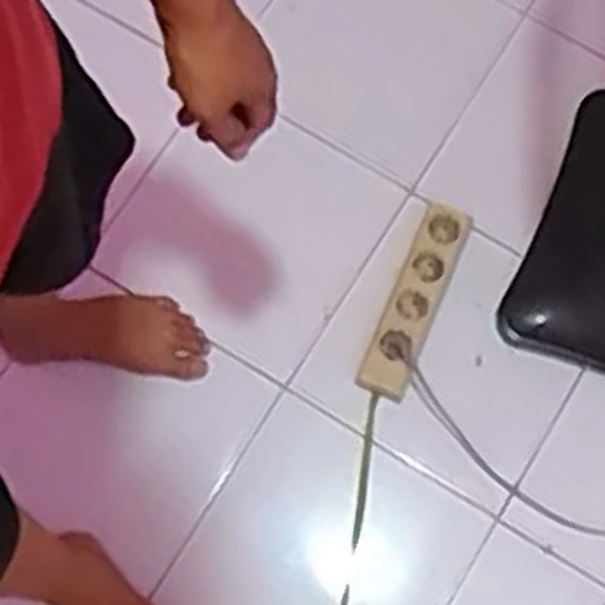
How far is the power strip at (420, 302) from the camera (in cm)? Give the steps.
Endpoints: (451, 207), (376, 393)
Physical size ≈ 24.1 cm
Apparent size = √((451 - 376)² + (393 - 207)²) = 201 px
Focal length ≈ 1130 px
Distance from the camera = focal length · physical size / apparent size = 1130 · 24.1 / 201 = 135.5 cm
